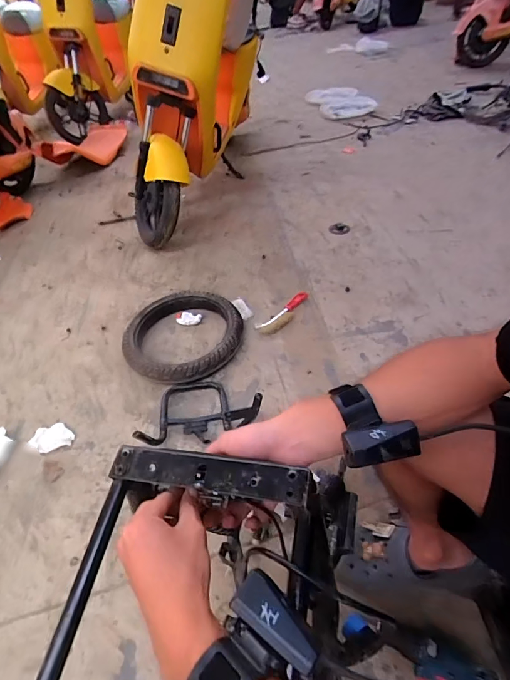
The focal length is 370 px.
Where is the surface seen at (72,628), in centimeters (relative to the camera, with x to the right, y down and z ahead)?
(-16.7, 26.5, 34.5)

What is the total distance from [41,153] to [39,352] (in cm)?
136.5

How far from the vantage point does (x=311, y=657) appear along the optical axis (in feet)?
0.833

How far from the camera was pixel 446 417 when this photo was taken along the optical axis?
1.254 feet

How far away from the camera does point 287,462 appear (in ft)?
1.243

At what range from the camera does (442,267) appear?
133.8 cm

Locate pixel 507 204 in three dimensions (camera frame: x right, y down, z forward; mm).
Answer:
(1064, -571, 1577)

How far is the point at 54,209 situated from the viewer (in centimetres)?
183.7

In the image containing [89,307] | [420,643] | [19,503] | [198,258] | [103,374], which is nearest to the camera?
[420,643]

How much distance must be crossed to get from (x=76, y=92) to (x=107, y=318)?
186.5cm

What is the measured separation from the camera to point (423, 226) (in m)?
1.543

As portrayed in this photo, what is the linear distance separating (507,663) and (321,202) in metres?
1.633

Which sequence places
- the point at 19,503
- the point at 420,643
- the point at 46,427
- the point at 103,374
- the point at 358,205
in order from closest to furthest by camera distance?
1. the point at 420,643
2. the point at 19,503
3. the point at 46,427
4. the point at 103,374
5. the point at 358,205

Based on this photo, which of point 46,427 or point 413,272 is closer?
point 46,427

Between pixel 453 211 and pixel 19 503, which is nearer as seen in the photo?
pixel 19 503

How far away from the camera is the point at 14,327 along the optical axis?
127.9cm

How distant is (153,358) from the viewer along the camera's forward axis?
3.530 ft

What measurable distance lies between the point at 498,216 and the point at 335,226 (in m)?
0.660

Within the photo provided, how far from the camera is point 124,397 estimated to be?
1043 millimetres

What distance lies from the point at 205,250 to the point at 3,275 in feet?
2.663

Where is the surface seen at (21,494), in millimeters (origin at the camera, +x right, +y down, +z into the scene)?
(-546, 362, 878)

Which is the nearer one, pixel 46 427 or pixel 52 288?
pixel 46 427

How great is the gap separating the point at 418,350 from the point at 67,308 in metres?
1.270
